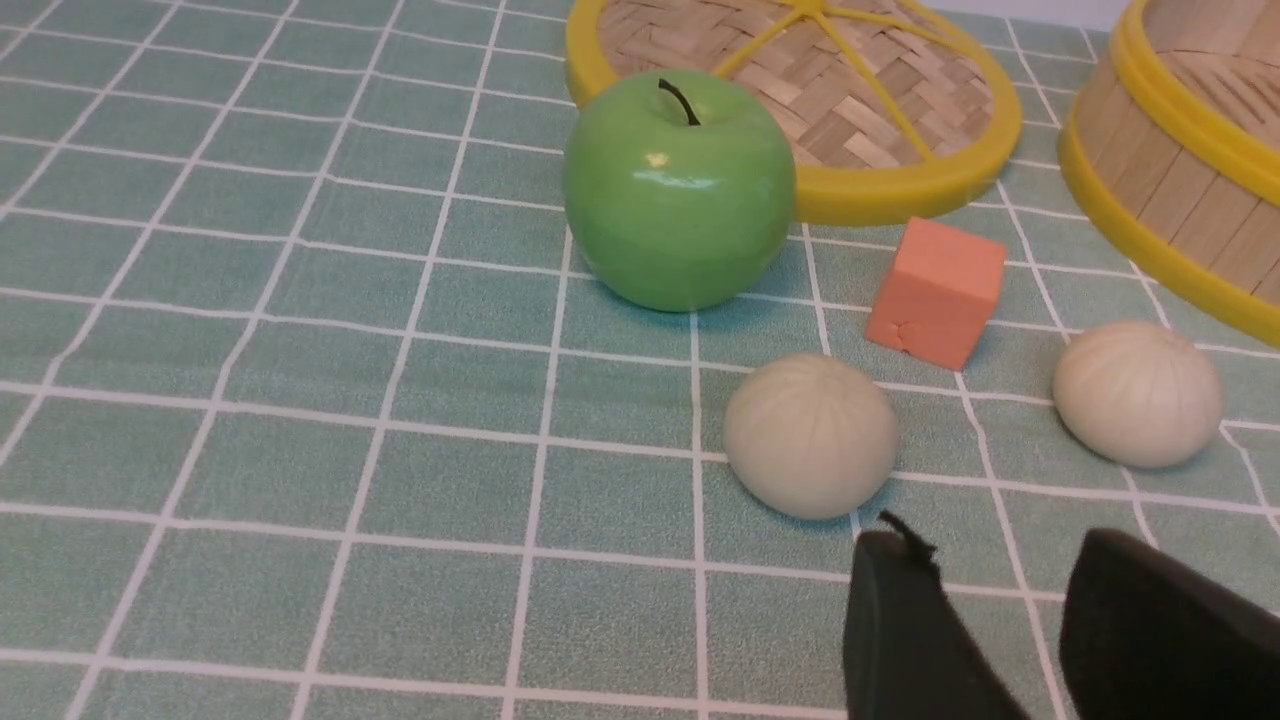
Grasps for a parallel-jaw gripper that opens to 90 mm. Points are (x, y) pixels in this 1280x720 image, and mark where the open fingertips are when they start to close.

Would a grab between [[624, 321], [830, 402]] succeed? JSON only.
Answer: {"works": false, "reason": "finger_hits_object"}

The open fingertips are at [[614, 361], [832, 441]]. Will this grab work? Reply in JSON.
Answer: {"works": false, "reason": "finger_hits_object"}

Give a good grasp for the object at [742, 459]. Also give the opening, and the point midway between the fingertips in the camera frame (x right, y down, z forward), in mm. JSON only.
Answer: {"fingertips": [[688, 410], [913, 511]], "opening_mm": 73, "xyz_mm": [46, 27, 274]}

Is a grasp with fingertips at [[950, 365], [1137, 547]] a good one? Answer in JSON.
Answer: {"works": false, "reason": "misses"}

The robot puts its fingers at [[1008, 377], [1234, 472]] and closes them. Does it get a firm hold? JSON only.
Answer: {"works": true}

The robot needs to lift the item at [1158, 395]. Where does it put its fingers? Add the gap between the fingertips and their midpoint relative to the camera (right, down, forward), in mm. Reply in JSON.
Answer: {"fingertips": [[1033, 334], [1217, 501]], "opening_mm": 81, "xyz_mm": [162, 14, 310]}

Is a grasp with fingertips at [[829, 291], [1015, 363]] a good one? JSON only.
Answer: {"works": true}

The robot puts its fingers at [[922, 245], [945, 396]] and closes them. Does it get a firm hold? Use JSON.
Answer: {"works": true}

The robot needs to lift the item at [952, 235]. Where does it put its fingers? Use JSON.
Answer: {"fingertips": [[847, 285], [1002, 339]]}

